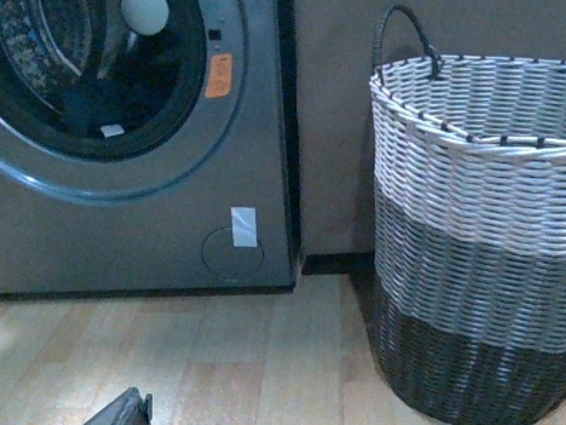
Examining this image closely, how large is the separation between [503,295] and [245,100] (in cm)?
46.4

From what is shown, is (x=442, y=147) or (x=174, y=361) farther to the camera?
(x=174, y=361)

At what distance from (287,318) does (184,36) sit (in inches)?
19.46

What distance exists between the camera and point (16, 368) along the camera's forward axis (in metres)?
0.938

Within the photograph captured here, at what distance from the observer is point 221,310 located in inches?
40.82

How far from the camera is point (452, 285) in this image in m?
0.667

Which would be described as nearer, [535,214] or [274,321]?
[535,214]

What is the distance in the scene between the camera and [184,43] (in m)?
0.845

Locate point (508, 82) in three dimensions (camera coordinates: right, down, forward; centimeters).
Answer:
(33.3, -19.3, 84.0)

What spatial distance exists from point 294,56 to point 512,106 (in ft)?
1.102

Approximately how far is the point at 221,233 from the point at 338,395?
0.335m

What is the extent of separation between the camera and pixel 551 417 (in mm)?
761

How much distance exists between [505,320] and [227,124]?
19.32 inches

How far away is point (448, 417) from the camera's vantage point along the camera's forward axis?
735 mm

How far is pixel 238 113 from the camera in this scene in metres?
0.875

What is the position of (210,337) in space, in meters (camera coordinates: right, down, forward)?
(-0.125, 0.216, 0.976)

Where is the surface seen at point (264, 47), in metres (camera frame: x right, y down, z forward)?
(-0.025, -0.231, 0.834)

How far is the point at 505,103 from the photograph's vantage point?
85.2 cm

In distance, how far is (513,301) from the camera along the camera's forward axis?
0.637m

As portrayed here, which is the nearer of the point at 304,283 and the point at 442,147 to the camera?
the point at 442,147

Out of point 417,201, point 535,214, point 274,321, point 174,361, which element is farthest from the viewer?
point 274,321

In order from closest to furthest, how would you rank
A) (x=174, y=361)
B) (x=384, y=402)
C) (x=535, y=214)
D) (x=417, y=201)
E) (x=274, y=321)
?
(x=535, y=214) → (x=417, y=201) → (x=384, y=402) → (x=174, y=361) → (x=274, y=321)

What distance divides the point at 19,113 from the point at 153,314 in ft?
1.303
